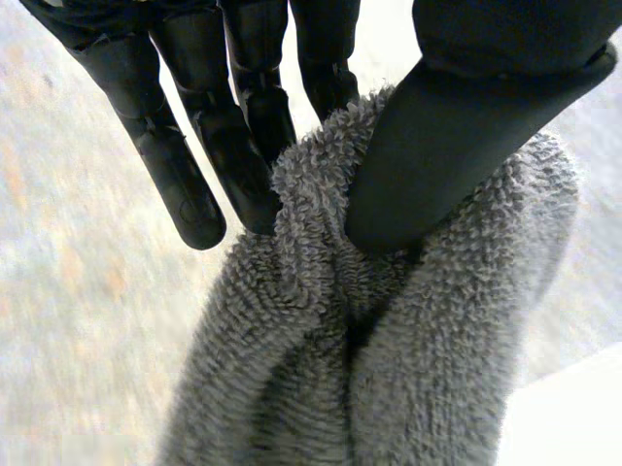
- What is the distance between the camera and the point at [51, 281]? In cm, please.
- About 55.5 cm from the camera.
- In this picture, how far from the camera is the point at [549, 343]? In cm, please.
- Roughly 73.9 cm.
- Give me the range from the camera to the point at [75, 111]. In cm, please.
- The point at [75, 111] sits about 60.1 cm away.
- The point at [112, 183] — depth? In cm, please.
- Around 59.8 cm.
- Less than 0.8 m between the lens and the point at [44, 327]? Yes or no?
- Yes.
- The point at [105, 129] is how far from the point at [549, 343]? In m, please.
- I get 0.892 m.
